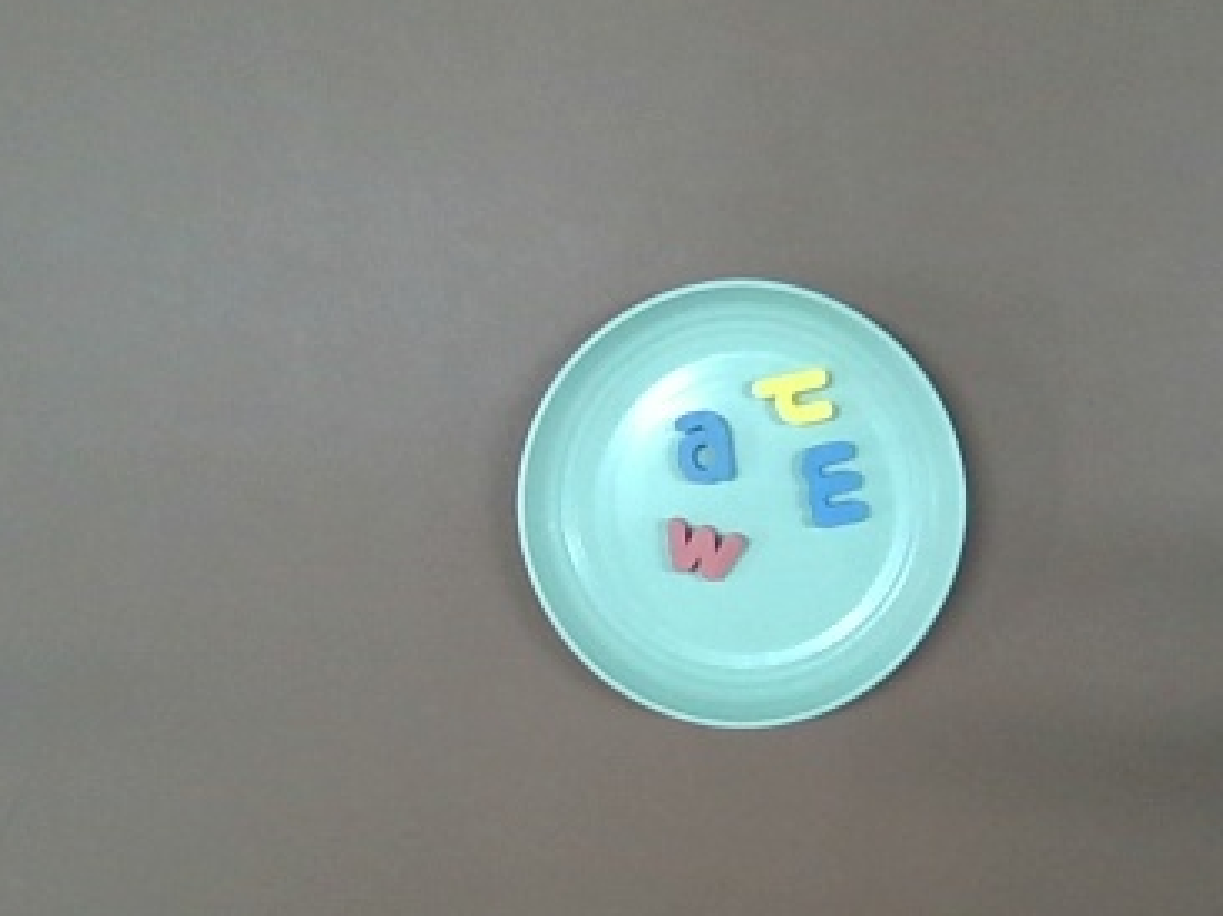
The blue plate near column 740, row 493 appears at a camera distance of 60 centimetres.
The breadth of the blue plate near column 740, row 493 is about 20 centimetres.
